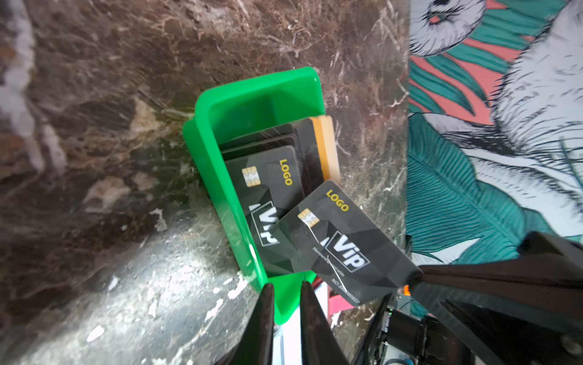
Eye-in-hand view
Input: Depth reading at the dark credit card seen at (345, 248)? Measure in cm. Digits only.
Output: 12.8
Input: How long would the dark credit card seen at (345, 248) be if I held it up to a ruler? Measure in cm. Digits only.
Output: 8.4
